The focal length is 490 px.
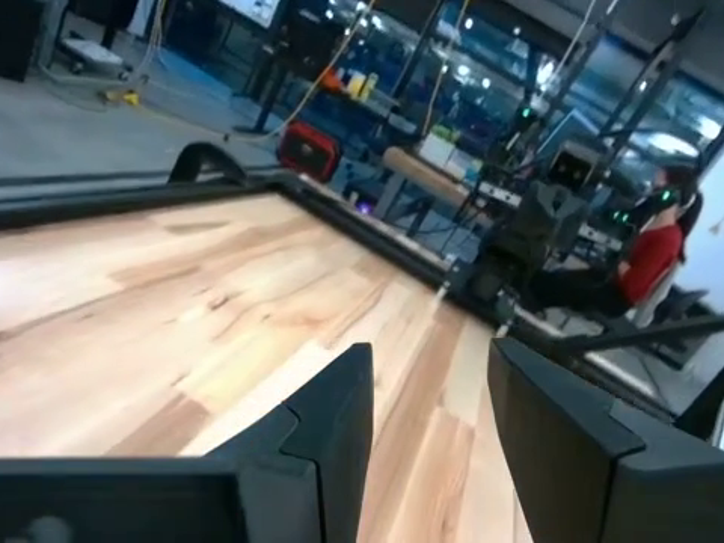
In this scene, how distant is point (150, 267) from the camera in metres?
0.437

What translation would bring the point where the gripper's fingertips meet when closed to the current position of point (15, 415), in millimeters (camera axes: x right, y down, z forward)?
(-195, 55, 150)

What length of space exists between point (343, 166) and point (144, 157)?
1386 millimetres

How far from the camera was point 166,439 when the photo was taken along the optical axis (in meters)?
0.288

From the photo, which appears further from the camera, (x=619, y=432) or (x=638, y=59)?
(x=638, y=59)

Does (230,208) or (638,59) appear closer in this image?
(230,208)

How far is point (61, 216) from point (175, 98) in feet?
12.974

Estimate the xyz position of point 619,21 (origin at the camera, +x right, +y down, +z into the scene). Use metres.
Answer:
(2.052, -1.993, 3.790)

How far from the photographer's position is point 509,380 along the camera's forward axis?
8.9cm

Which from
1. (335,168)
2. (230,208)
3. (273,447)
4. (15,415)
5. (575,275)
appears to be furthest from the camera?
(335,168)

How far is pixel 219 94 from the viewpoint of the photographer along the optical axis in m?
4.117

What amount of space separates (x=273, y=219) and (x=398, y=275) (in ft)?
0.658

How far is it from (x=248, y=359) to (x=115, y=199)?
0.728 ft

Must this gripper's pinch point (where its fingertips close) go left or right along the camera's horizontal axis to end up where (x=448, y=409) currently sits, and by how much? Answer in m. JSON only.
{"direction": "right", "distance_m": 0.068}

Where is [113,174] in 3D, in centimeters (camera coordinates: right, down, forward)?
(-125.0, -49.1, 251.8)

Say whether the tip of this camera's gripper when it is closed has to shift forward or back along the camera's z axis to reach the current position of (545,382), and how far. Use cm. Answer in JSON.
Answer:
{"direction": "back", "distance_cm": 2.9}

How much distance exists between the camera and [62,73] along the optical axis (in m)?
3.253

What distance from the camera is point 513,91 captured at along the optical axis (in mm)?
3939

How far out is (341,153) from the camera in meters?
3.705

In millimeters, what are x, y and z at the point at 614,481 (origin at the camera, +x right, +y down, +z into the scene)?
(30, 25, 56)

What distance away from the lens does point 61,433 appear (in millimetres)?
262

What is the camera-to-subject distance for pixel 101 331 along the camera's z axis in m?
0.341

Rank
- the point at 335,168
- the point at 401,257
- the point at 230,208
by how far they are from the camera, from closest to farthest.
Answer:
the point at 230,208 → the point at 401,257 → the point at 335,168

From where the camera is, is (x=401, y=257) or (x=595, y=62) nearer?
(x=401, y=257)

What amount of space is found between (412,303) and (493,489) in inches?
11.85

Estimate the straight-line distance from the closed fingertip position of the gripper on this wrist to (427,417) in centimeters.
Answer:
34.8

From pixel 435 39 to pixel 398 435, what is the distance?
3.966 m
